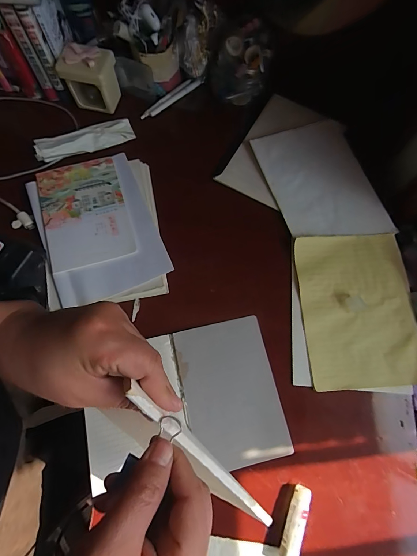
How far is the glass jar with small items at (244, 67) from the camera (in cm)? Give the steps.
Opposite edges: (253, 18), (232, 104)
Real size ≈ 17.3 cm
Apparent size = √((253 - 232)² + (104 - 18)²) = 89 px
Focal length ≈ 290 px
Depth = focal length × real size / apparent size = 290 × 17.3 / 89 = 56.4 cm
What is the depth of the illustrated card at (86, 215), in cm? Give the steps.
Opposite edges: (73, 164), (96, 263)
Real size ≈ 17.9 cm
Apparent size = √((96 - 73)² + (263 - 164)²) = 102 px
Depth = focal length × real size / apparent size = 290 × 17.9 / 102 = 50.9 cm
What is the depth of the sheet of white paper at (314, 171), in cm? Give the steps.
Opposite edges: (250, 141), (395, 231)
Real size ≈ 32.3 cm
Apparent size = √((395 - 250)² + (231 - 141)²) = 171 px
Depth = focal length × real size / apparent size = 290 × 32.3 / 171 = 54.8 cm
